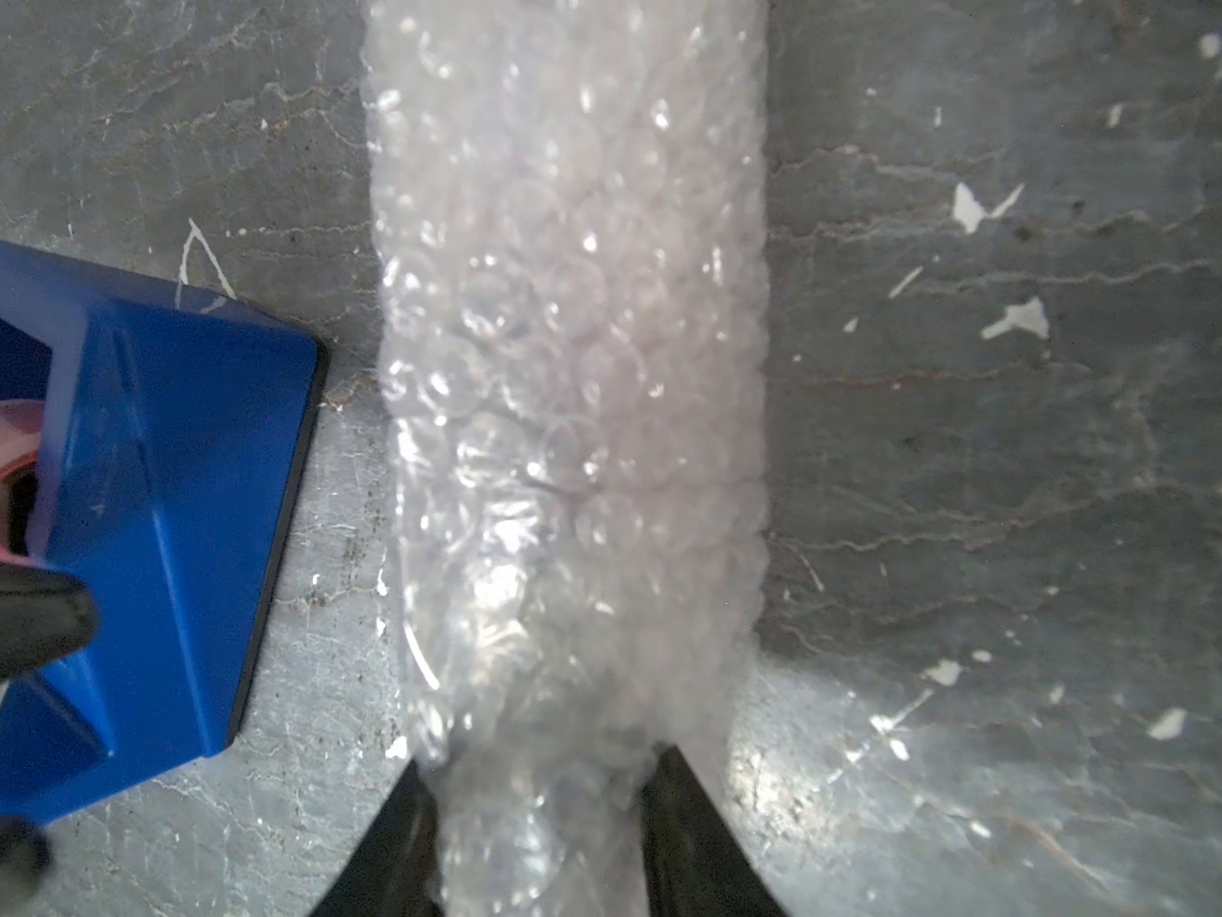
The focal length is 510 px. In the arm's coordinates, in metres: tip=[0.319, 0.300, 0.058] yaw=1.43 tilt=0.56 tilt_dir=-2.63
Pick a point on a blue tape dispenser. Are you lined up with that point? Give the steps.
Blue tape dispenser: at (167, 477)
Going straight down, the gripper lands at: (560, 752)
Error right in the image ≈ -0.112 m
Error up in the image ≈ 0.044 m
Image right, in the arm's axes = (cos(yaw), sin(yaw)) = (cos(1.43), sin(1.43)) = (0.140, 0.990)
Image up, in the arm's axes = (-sin(yaw), cos(yaw)) = (-0.990, 0.140)
Move = error right × image right + error up × image up = -0.112 × (0.140, 0.990) + 0.044 × (-0.990, 0.140) = (-0.059, -0.105) m
New position = tip + move = (0.319, 0.300) + (-0.059, -0.105) = (0.260, 0.195) m
Distance to move = √((-0.059)² + (-0.105)²) = 0.120 m
Lined up (within 0.02 m)? 0.120 ≥ 0.02, so no
